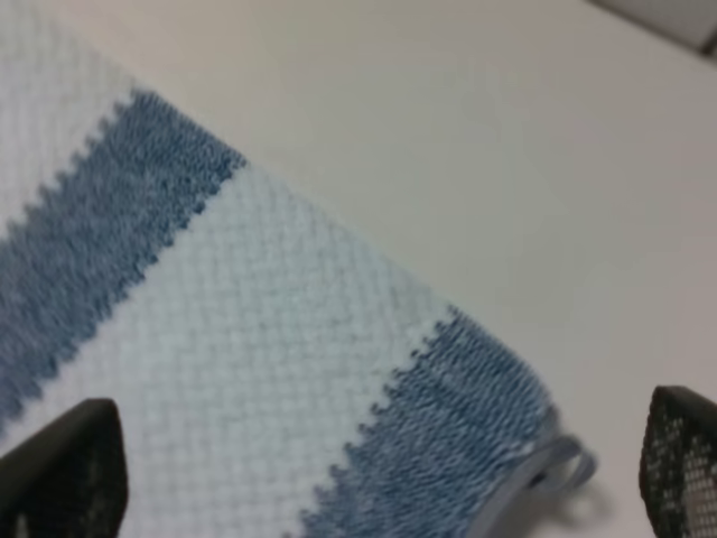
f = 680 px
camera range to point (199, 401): 24 centimeters
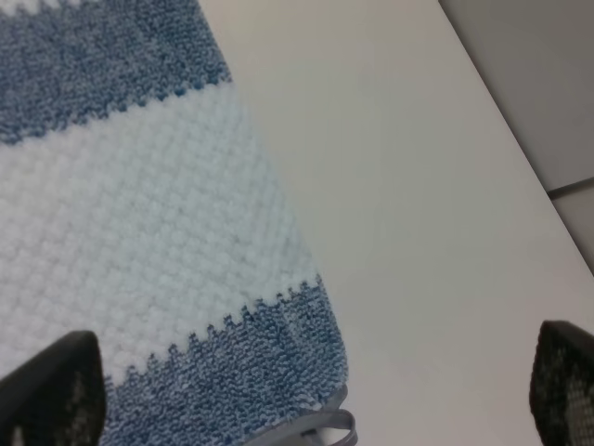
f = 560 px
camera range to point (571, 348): 10 centimeters
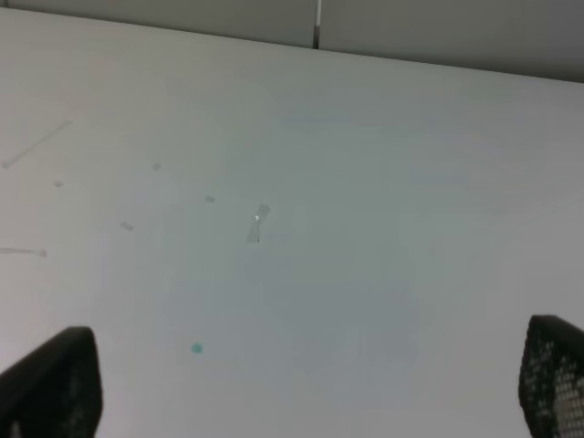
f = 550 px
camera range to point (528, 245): 48 centimeters
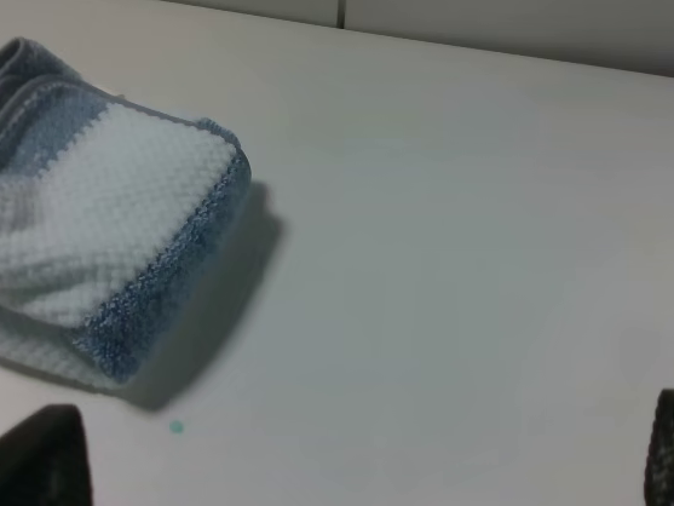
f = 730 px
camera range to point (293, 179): 54 centimeters
